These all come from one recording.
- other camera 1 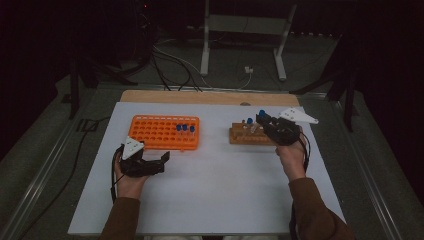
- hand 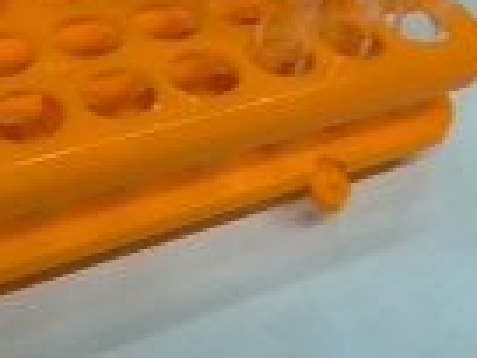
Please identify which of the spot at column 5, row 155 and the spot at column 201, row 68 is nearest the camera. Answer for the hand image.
The spot at column 5, row 155.

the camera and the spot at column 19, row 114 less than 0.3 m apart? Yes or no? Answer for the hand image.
Yes.

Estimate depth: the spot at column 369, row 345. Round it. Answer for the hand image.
0.20 m.

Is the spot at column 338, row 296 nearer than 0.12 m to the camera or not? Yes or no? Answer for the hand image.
No.

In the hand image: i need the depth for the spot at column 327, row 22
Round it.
0.20 m.

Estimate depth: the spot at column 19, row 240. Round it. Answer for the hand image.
0.18 m.

